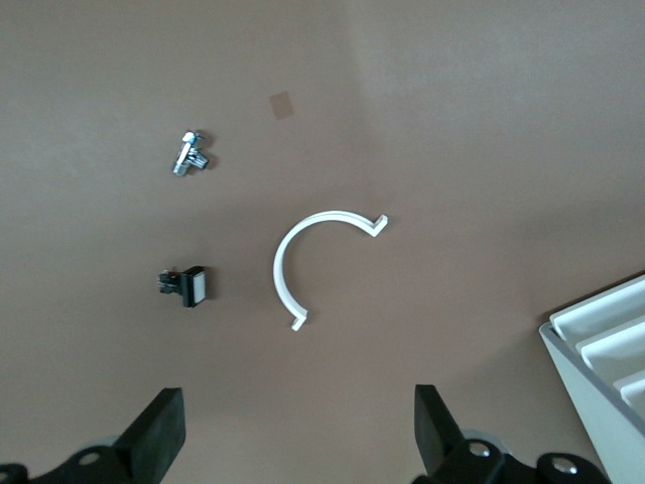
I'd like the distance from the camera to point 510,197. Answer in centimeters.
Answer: Its depth is about 49.7cm.
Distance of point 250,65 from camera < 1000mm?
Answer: yes
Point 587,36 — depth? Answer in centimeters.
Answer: Approximately 44.4cm.
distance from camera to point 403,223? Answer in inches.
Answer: About 20.2in from the camera.
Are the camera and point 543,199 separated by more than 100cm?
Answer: no
